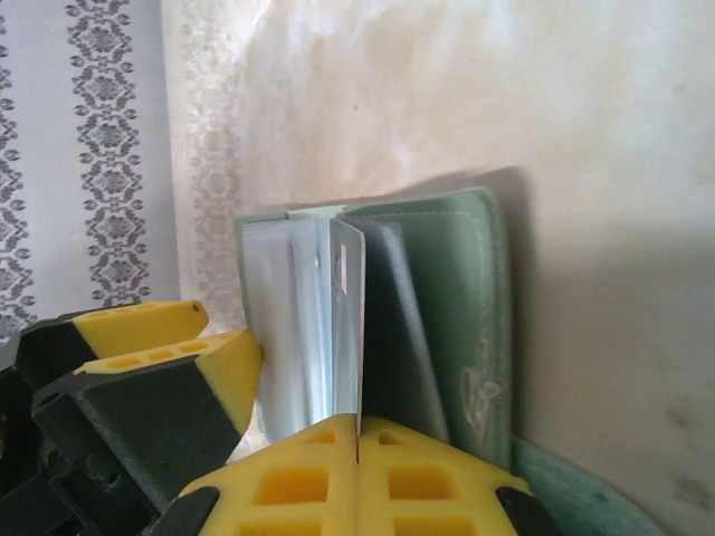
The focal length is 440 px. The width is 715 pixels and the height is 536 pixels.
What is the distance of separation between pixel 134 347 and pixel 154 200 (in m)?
0.42

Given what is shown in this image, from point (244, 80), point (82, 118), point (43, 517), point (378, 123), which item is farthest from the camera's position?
point (82, 118)

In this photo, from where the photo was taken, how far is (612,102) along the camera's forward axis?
0.183 feet

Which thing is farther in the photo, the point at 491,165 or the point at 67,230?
the point at 67,230

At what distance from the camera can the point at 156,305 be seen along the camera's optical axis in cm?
23.9

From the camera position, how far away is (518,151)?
7.0 centimetres

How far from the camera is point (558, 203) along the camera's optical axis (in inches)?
2.52

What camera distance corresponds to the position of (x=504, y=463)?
75 millimetres

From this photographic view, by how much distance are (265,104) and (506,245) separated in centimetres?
14.5

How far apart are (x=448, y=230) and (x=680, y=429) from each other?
4.7 centimetres

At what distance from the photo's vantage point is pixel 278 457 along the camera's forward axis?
7.3cm

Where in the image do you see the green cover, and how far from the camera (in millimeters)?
(475, 313), 79 millimeters

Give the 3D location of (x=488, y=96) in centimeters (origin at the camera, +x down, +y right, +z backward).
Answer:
(-3.0, 2.2, -7.4)

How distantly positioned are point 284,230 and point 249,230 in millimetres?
36

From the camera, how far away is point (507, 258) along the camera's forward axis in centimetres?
7.3

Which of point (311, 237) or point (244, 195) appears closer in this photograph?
point (311, 237)

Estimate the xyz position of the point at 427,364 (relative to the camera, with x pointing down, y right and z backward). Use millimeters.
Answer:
(19, 15, -93)

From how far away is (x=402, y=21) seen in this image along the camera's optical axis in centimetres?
9.4
